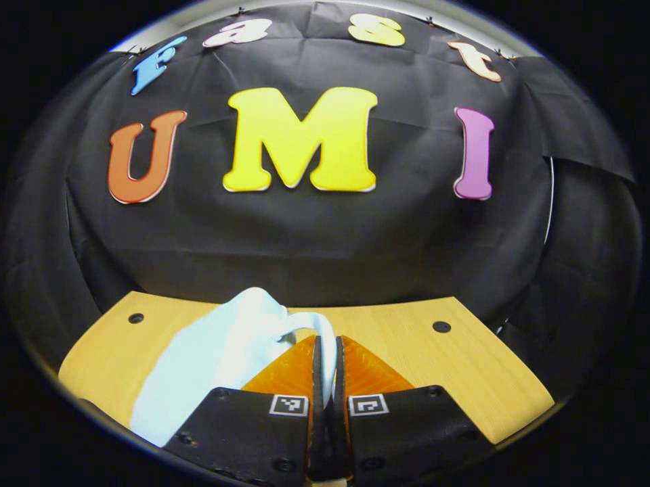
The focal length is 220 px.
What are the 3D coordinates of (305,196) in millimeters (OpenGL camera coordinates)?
(-41, 113, -443)

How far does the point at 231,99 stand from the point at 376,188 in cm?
42.7

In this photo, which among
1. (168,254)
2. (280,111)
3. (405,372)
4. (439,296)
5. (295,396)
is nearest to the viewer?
(295,396)

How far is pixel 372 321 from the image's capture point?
50.1 centimetres

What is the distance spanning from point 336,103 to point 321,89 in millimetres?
58

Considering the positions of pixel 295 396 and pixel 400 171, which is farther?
pixel 400 171

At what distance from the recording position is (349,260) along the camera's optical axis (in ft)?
1.629

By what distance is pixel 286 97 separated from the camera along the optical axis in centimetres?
37.0

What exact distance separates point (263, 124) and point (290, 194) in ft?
0.643

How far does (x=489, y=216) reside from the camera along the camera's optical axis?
1.576 ft

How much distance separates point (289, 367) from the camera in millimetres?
96

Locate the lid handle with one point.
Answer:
(322,331)

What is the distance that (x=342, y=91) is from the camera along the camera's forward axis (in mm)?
371

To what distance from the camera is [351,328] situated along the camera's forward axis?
1.563ft

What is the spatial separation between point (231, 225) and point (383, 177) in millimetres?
360

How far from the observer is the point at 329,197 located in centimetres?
44.7

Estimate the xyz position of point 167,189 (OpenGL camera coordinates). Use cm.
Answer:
(-39.2, 15.5, -41.2)

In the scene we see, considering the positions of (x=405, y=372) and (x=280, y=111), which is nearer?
(x=405, y=372)
